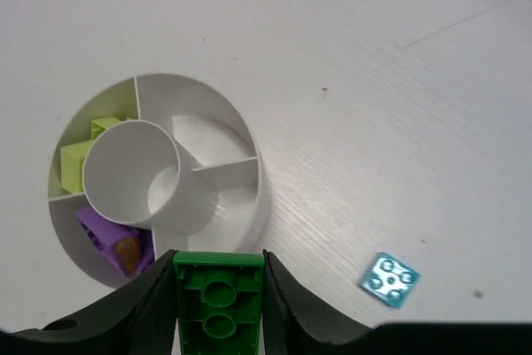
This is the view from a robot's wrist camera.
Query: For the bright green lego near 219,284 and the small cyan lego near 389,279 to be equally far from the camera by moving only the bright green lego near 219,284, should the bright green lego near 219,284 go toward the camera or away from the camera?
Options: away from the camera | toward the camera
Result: away from the camera
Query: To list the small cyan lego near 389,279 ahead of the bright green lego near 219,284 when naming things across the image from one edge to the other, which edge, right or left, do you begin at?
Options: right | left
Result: right
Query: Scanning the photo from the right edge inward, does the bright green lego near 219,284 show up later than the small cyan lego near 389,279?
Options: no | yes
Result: yes
